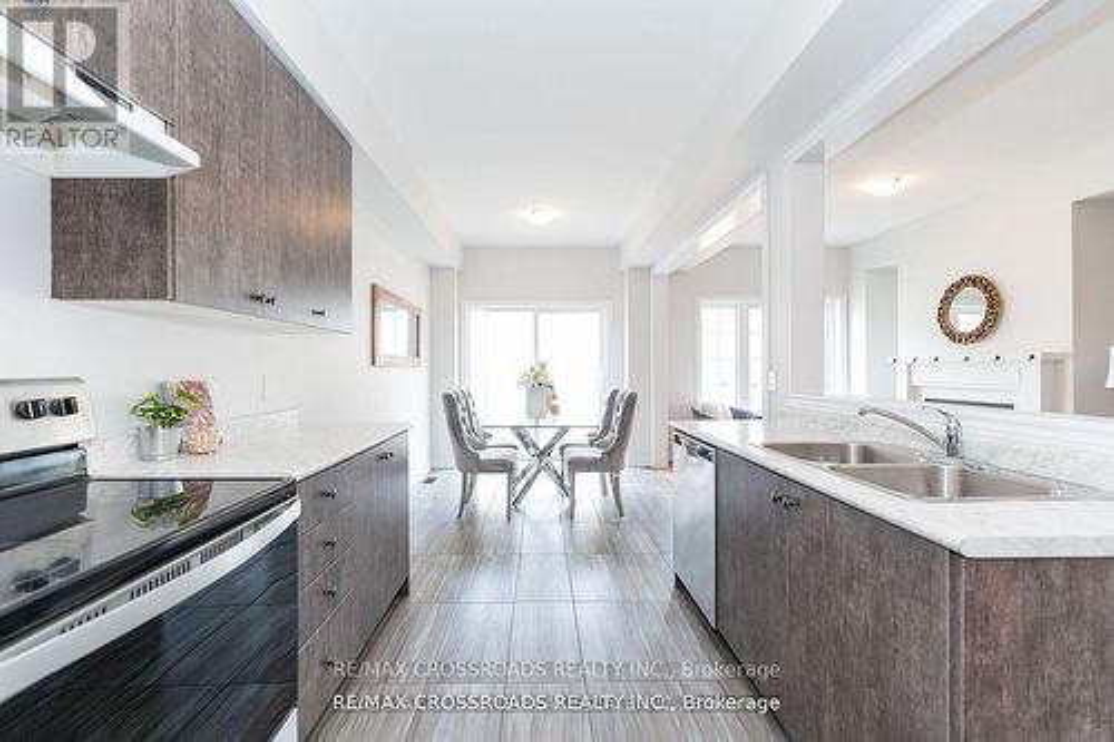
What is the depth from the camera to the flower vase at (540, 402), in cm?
546.5
